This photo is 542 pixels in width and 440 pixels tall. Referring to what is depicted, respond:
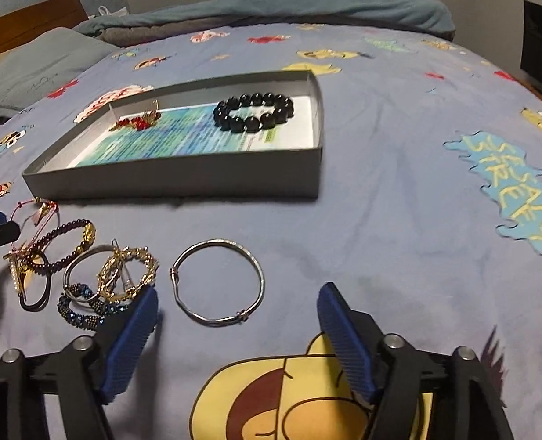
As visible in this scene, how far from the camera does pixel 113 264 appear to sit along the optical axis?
0.14m

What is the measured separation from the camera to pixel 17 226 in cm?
15.5

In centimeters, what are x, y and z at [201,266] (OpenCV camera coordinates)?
(-3.7, 2.6, 14.2)

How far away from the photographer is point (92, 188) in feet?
0.61

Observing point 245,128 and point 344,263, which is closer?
point 344,263

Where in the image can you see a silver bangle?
[216, 279]

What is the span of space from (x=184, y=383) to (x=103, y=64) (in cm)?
103.4

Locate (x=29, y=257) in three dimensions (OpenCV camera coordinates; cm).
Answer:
(-20.0, 3.2, 15.7)

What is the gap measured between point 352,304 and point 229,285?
0.06 m

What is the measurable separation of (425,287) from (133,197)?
20.6cm

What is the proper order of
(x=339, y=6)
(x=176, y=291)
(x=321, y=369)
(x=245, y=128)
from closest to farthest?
1. (x=321, y=369)
2. (x=176, y=291)
3. (x=245, y=128)
4. (x=339, y=6)

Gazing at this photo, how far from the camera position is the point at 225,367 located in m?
0.11

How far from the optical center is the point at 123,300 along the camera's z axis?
12.5cm

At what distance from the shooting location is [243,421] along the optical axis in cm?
9.2

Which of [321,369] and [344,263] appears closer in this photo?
[321,369]

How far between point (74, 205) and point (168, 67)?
0.48m

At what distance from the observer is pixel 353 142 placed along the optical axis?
0.711 feet

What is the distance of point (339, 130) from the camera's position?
23.4cm
